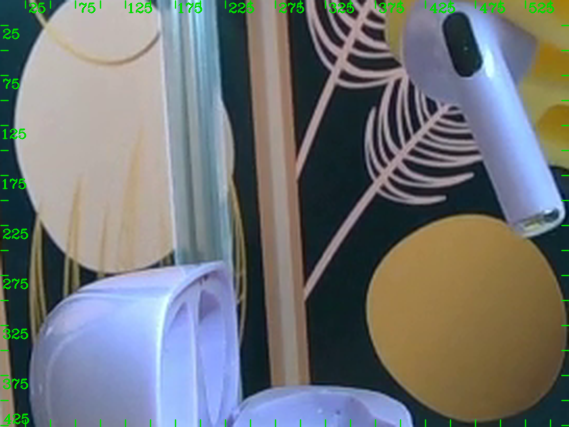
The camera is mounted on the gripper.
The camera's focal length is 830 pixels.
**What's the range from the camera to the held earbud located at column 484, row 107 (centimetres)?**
8.5

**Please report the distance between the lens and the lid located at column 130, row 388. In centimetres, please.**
6.8

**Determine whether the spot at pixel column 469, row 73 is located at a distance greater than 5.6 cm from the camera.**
Yes

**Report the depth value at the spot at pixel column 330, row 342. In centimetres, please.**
77.0

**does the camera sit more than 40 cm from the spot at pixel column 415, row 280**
Yes

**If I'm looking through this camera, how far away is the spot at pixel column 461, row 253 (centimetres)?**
69.9

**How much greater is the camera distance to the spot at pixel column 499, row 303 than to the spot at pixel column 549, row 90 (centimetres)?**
58.5

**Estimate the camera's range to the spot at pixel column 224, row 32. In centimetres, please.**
79.0

